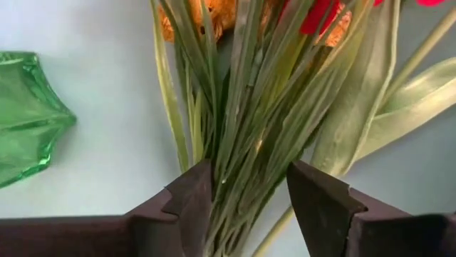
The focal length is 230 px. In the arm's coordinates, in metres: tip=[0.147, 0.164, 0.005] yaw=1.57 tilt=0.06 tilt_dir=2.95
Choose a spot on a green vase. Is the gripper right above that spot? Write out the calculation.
Green vase: at (28, 121)
Where the gripper would land: (254, 167)
Error right in the image ≈ -0.106 m
Error up in the image ≈ 0.022 m
Image right, in the arm's axes = (cos(yaw), sin(yaw)) = (cos(1.57), sin(1.57)) = (0.001, 1.000)
Image up, in the arm's axes = (-sin(yaw), cos(yaw)) = (-1.000, 0.001)
Move = error right × image right + error up × image up = -0.106 × (0.001, 1.000) + 0.022 × (-1.000, 0.001) = (-0.022, -0.106) m
New position = tip + move = (0.147, 0.164) + (-0.022, -0.106) = (0.125, 0.058) m
Distance to move = √((-0.022)² + (-0.106)²) = 0.108 m
Lined up (within 0.02 m)? 0.108 ≥ 0.02, so no
